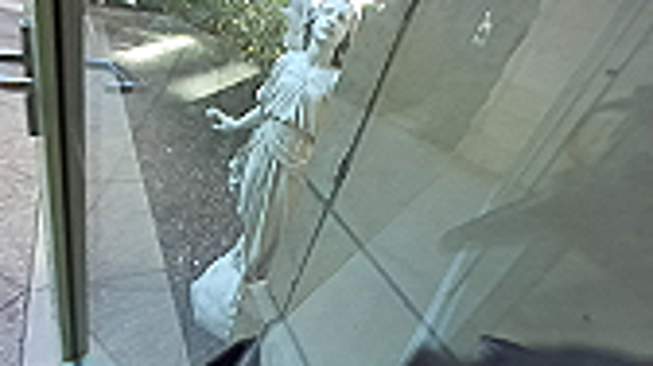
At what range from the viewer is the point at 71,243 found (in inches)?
35.06

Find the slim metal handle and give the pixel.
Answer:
(103, 64)

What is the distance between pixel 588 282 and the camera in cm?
18.5

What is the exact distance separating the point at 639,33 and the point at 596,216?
0.089m

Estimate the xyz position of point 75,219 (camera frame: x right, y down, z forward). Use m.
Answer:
(-0.606, 0.091, 0.853)

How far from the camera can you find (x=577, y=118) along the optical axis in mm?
182

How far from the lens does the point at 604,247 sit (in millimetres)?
178

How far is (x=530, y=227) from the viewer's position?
0.201 m

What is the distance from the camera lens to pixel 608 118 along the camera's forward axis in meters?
0.173

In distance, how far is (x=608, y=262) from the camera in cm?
17.8

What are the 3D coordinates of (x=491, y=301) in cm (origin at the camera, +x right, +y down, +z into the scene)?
(10.6, 7.6, 22.3)

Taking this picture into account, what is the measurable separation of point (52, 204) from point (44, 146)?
0.158 meters

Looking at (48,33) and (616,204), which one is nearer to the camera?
(616,204)

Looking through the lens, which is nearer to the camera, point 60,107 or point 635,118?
point 635,118

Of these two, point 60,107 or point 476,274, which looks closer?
point 476,274

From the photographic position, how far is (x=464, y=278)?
23.6 centimetres

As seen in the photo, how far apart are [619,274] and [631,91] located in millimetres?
90
